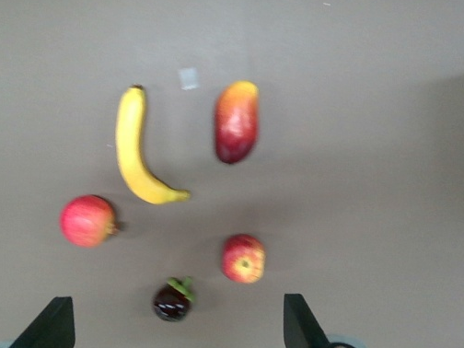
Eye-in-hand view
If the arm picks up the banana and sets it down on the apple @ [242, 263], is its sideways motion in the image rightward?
yes

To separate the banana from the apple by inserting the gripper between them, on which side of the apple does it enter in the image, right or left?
left

